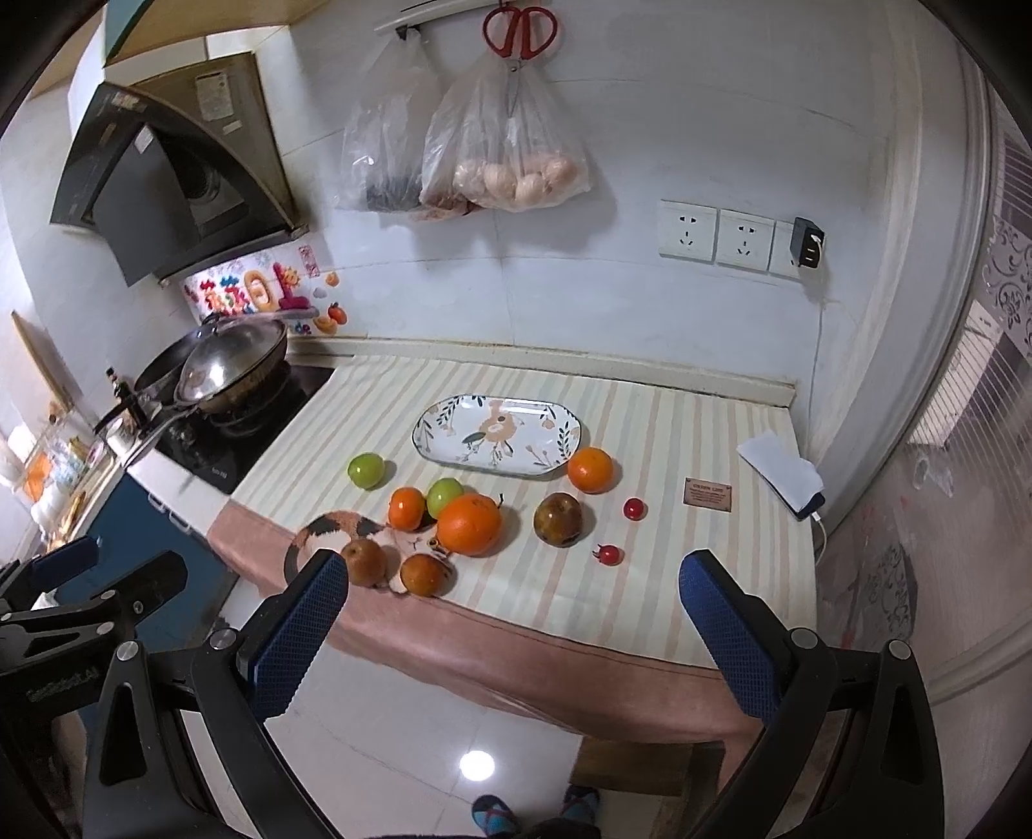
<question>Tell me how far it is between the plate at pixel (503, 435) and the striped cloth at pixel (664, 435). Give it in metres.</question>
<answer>Approximately 0.27 metres.</answer>
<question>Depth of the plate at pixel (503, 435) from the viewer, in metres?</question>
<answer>Somewhere near 0.67 metres.</answer>
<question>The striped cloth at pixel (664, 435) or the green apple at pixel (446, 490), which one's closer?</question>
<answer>It's the green apple.</answer>
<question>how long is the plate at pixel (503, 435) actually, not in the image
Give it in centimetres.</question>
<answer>That's around 28 centimetres.</answer>
